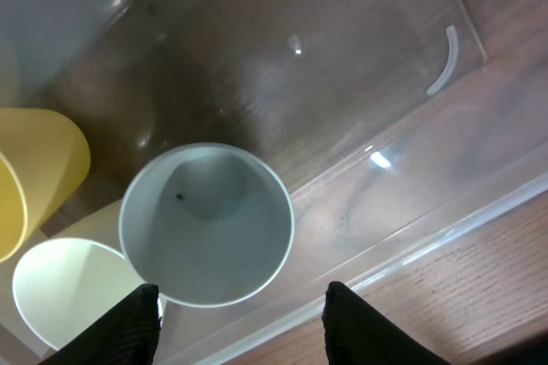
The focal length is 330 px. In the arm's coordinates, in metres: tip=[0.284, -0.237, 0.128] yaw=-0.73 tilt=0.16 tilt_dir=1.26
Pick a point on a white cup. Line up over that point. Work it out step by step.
White cup: pixel (207, 217)
Where the gripper would land: (245, 174)
Gap right in the image: about -0.026 m
Gap up in the image: about -0.031 m
Image right, in the arm's axes = (cos(yaw), sin(yaw)) = (cos(-0.73), sin(-0.73)) = (0.745, -0.667)
Image up, in the arm's axes = (-sin(yaw), cos(yaw)) = (0.667, 0.745)
Move = gap right * image right + gap up * image up = -0.026 * (0.745, -0.667) + (-0.031) * (0.667, 0.745) = (-0.040, -0.006) m
Goal = tip + move = (0.284, -0.237) + (-0.040, -0.006) = (0.244, -0.243) m
Distance to move = sqrt((-0.040)^2 + (-0.006)^2) = 0.040 m
Lined up already (within 0.02 m)? 0.040 >= 0.02, so no
